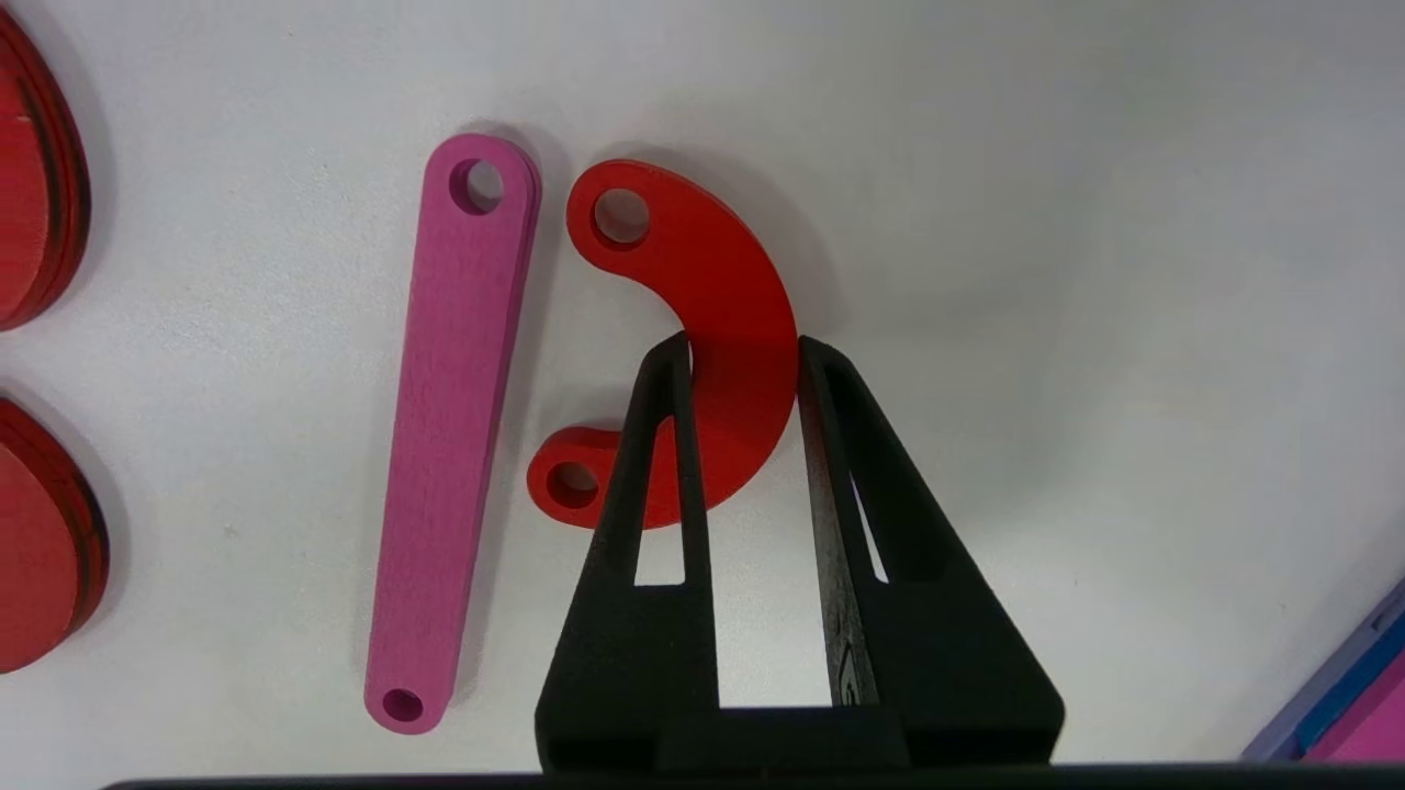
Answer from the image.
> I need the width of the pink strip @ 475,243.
Approx. 1.9 centimetres.
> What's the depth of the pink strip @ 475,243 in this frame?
Approx. 12.1 centimetres.
